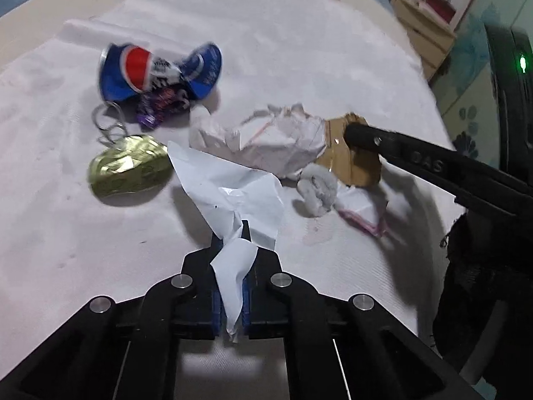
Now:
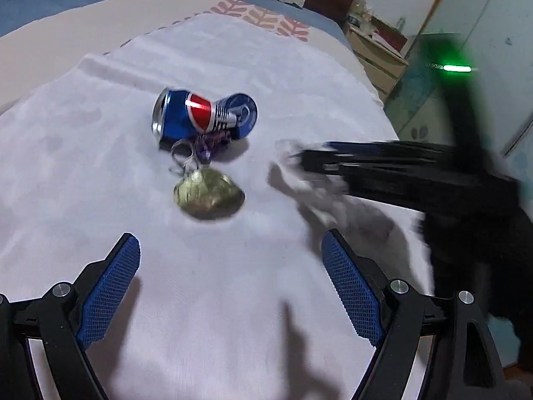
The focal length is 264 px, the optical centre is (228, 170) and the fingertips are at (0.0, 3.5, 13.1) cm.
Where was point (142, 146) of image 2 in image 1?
[83, 111]
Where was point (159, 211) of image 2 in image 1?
[69, 183]
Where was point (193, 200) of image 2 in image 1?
[105, 171]
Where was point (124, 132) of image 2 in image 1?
[74, 98]
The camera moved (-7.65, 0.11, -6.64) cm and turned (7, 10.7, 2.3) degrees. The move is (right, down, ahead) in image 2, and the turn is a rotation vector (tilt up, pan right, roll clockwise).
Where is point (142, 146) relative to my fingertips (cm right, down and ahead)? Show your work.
In image 1: (83, 111)
Lens distortion: too large to triangulate
Estimated depth ≈ 24.3 cm
Right of the camera ≈ -8.3 cm
Down from the camera ≈ -2.4 cm
From the fingertips = (right, down, depth) - fingertips = (-8.3, -2.4, 24.3) - (0.0, 3.5, 13.1) = (-8.3, -5.9, 11.2) cm
Is that point where the fingertips would close? no
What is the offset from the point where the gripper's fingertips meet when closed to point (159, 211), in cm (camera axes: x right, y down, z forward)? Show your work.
In image 1: (69, 183)
Lens distortion: too large to triangulate
Estimated depth ≈ 19.1 cm
Right of the camera ≈ -5.2 cm
Down from the camera ≈ 3.0 cm
From the fingertips = (right, down, depth) - fingertips = (-5.2, 3.0, 19.1) - (0.0, 3.5, 13.1) = (-5.2, -0.5, 6.0) cm
Is that point where the fingertips would close? no
